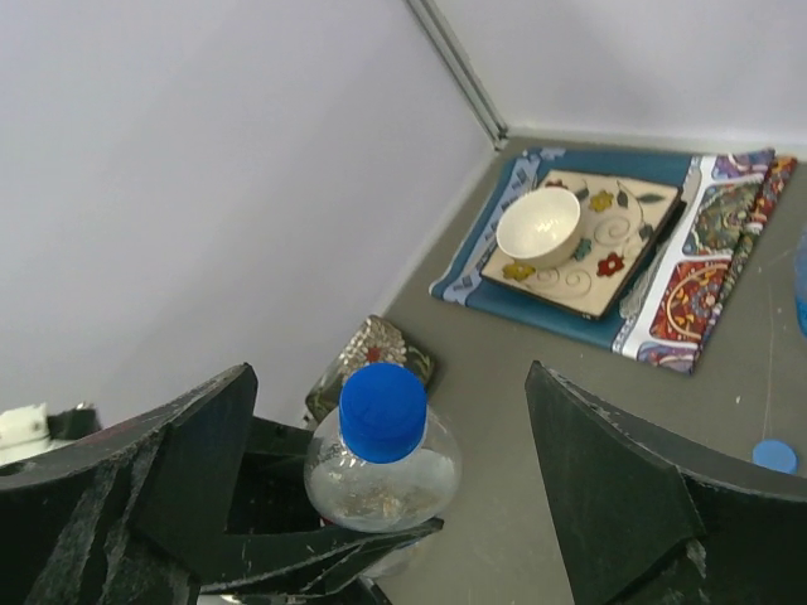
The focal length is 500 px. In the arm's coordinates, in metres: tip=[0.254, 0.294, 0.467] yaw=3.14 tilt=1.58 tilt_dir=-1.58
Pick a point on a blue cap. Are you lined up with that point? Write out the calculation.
Blue cap: at (382, 400)
Spot straight below the gripper: (671, 603)
Gap right in the image ≈ -0.017 m
Gap up in the image ≈ 0.006 m
Image right, in the arm's axes = (cos(yaw), sin(yaw)) = (cos(3.14), sin(3.14)) = (-1.000, 0.002)
Image up, in the arm's axes = (-sin(yaw), cos(yaw)) = (-0.002, -1.000)
Move = gap right × image right + gap up × image up = -0.017 × (-1.000, 0.002) + 0.006 × (-0.002, -1.000) = (0.017, -0.006) m
Goal = tip + move = (0.254, 0.294) + (0.017, -0.006) = (0.271, 0.288) m
Distance to move = √(0.017² + (-0.006)²) = 0.018 m
Lined up (within 0.02 m)? 0.018 < 0.02, so yes
